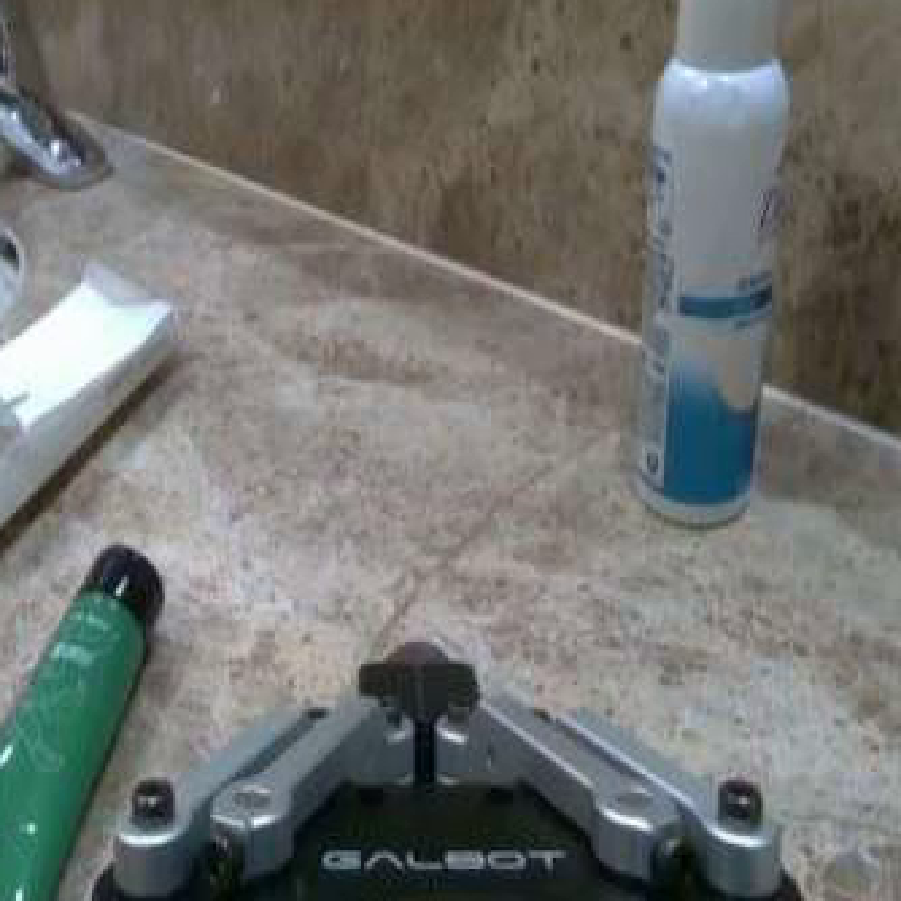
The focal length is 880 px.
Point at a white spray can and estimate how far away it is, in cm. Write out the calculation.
Position in the image: (708, 225)
Endpoints: (649, 215), (776, 225)
Size in the image = √((776 - 649)² + (225 - 215)²) = 127 px
Real size ≈ 3.5 cm
Depth = focal length × real size / size in the image = 880 × 3.5 / 127 = 24.3 cm
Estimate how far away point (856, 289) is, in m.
0.31
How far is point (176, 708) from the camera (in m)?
0.26
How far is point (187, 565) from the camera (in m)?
0.30
